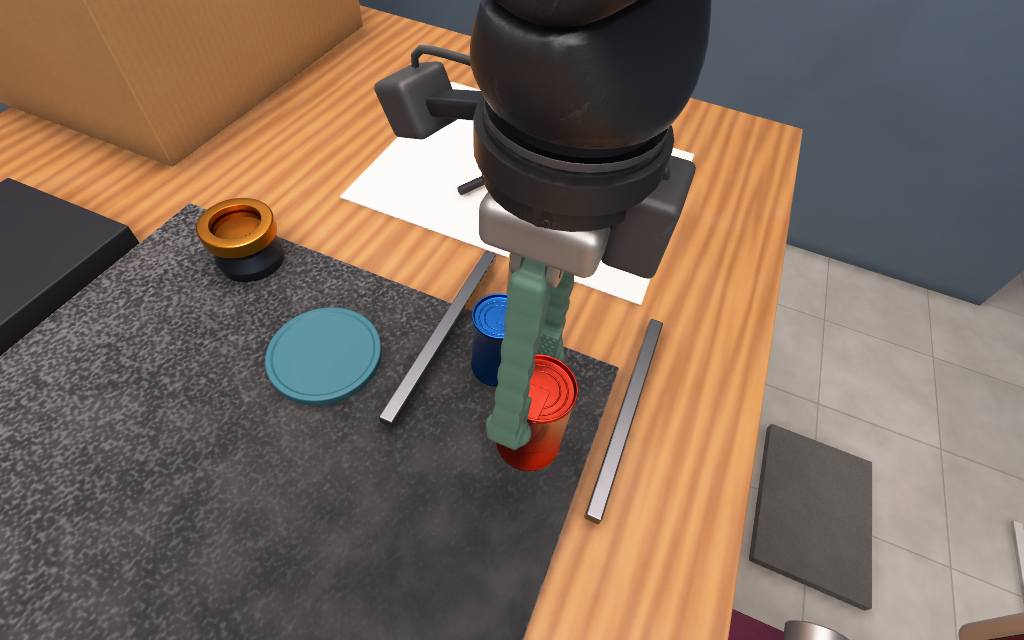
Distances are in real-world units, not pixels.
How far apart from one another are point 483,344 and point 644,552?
0.21 m

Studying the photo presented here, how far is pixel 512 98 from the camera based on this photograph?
0.478ft

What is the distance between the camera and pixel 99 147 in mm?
671

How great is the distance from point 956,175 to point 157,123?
5.793ft

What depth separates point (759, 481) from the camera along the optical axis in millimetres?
1244

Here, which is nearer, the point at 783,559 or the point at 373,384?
the point at 373,384

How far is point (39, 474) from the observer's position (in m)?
0.42

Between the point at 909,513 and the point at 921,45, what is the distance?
1079 millimetres

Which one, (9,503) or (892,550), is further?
(892,550)

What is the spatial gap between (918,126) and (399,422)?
5.066ft

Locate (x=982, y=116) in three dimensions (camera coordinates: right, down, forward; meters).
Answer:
(1.132, -0.489, 1.279)

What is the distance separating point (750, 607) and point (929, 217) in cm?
119.1

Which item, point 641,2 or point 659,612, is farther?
point 659,612

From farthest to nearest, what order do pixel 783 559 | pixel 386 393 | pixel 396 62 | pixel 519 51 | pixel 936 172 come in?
1. pixel 936 172
2. pixel 783 559
3. pixel 396 62
4. pixel 386 393
5. pixel 519 51

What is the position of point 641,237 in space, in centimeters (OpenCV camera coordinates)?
(4.6, -2.9, 19.0)

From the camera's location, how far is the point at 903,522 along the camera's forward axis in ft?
3.98

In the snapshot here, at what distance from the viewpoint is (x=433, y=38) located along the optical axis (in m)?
0.90

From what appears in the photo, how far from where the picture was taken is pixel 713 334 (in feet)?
1.84

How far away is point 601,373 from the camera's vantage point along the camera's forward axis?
51.3 cm

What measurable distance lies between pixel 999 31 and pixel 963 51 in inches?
2.52

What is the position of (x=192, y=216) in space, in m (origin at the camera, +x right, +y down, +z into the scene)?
(-0.361, -0.117, 0.600)

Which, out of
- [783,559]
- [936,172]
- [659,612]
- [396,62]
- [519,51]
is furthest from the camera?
[936,172]

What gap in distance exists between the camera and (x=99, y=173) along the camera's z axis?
64.3 cm
